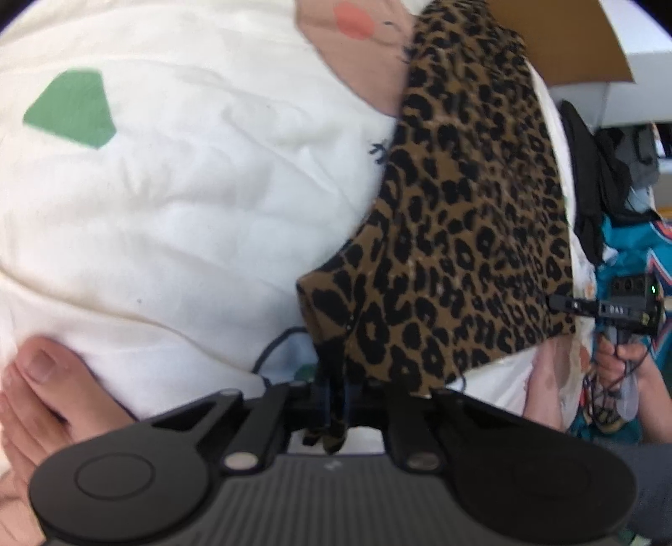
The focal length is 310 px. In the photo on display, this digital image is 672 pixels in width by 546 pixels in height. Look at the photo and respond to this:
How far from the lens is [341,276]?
0.488 ft

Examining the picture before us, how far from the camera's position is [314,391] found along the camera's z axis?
0.338 ft

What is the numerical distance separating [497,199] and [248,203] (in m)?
0.226

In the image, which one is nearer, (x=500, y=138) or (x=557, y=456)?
(x=557, y=456)

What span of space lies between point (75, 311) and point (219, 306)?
70mm

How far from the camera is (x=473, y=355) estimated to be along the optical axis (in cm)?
23.4

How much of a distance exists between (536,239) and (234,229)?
0.331 meters

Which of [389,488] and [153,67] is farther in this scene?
[153,67]

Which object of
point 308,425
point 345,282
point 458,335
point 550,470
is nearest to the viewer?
point 550,470

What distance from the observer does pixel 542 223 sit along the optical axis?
0.310 m

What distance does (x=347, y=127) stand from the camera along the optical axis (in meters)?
0.173

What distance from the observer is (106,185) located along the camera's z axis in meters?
0.104

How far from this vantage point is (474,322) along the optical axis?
235mm

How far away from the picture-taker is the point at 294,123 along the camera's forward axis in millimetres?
153

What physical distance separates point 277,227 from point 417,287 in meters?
0.101

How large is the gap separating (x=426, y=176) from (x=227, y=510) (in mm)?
216

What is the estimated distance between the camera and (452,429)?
7.0cm

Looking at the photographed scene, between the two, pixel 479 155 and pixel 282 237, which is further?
pixel 479 155

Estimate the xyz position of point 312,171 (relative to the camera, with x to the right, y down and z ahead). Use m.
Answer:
(-0.012, -0.068, 0.162)

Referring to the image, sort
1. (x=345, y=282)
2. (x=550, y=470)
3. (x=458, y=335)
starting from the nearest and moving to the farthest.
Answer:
(x=550, y=470)
(x=345, y=282)
(x=458, y=335)

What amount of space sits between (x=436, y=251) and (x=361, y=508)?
192 mm

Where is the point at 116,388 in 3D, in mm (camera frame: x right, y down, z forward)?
(-99, 43, 111)

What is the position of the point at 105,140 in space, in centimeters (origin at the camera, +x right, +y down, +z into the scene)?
(-10.6, -7.1, 10.0)
